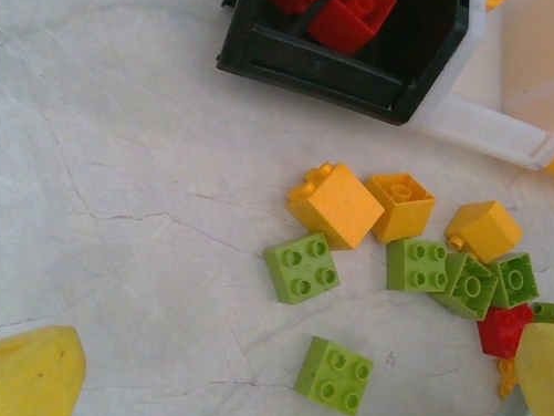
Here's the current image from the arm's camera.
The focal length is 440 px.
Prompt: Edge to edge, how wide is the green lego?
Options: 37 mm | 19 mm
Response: 37 mm

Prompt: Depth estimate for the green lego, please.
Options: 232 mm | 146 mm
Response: 232 mm

